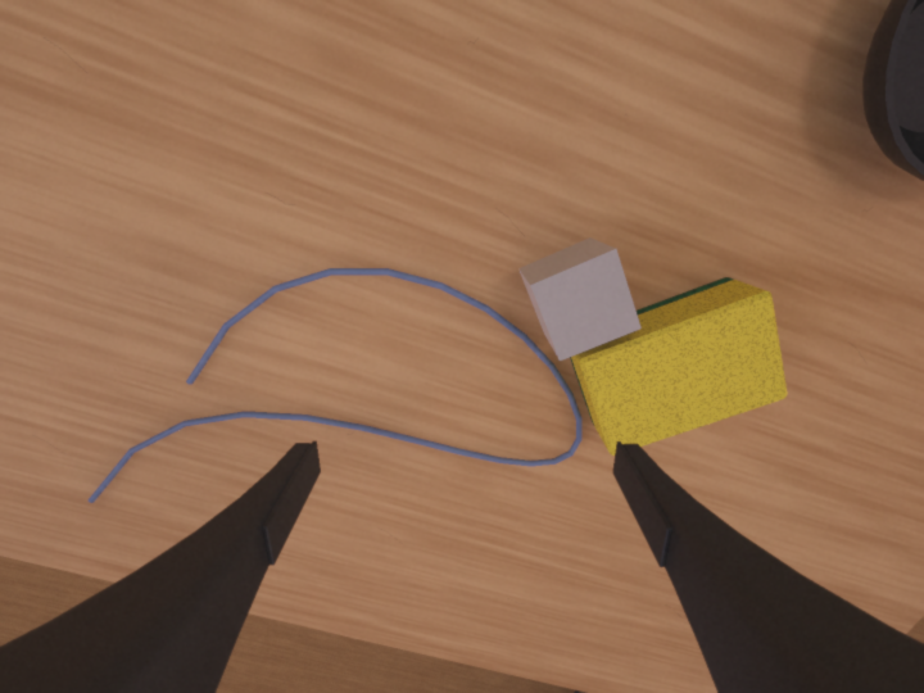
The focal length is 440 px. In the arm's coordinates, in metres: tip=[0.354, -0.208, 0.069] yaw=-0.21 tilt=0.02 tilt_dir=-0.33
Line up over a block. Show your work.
Block: at (580, 297)
Where the gripper would land: (460, 305)
Gap right in the image ≈ 0.052 m
Gap up in the image ≈ 0.014 m
Image right, in the arm's axes = (cos(yaw), sin(yaw)) = (cos(-0.21), sin(-0.21)) = (0.978, -0.208)
Image up, in the arm's axes = (-sin(yaw), cos(yaw)) = (0.208, 0.978)
Move = gap right × image right + gap up × image up = 0.052 × (0.978, -0.208) + 0.014 × (0.208, 0.978) = (0.054, 0.003) m
Goal = tip + move = (0.354, -0.208) + (0.054, 0.003) = (0.408, -0.205) m
Distance to move = √(0.054² + 0.003²) = 0.054 m
Lined up before the move (within 0.02 m)? 0.054 ≥ 0.02, so no
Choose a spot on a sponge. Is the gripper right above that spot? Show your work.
Sponge: at (684, 365)
Where the gripper would land: (460, 305)
Gap right in the image ≈ 0.107 m
Gap up in the image ≈ -0.021 m
Image right, in the arm's axes = (cos(yaw), sin(yaw)) = (cos(-0.21), sin(-0.21)) = (0.978, -0.208)
Image up, in the arm's axes = (-sin(yaw), cos(yaw)) = (0.208, 0.978)
Move = gap right × image right + gap up × image up = 0.107 × (0.978, -0.208) + (-0.021) × (0.208, 0.978) = (0.100, -0.043) m
Goal = tip + move = (0.354, -0.208) + (0.100, -0.043) = (0.454, -0.251) m
Distance to move = √(0.100² + (-0.043)²) = 0.109 m
Lined up (within 0.02 m)? 0.109 ≥ 0.02, so no
